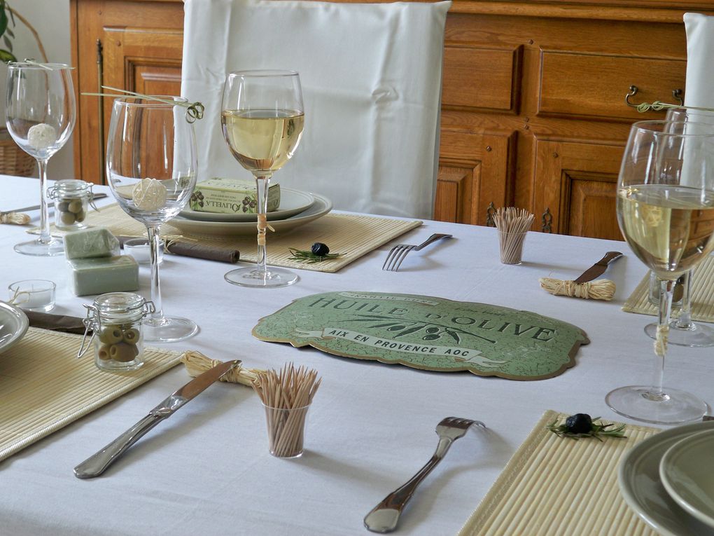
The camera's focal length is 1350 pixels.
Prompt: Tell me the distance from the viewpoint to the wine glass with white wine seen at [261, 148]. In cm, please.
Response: 135.9 centimeters.

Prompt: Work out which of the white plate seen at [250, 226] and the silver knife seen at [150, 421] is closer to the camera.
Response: The silver knife.

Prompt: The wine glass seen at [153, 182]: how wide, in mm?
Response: 74 millimeters.

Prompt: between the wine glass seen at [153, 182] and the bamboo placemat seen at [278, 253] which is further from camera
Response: The bamboo placemat.

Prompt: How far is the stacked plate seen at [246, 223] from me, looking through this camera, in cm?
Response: 146.9 centimeters.

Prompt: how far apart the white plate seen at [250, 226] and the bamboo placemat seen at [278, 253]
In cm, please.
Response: 4.4 centimeters.

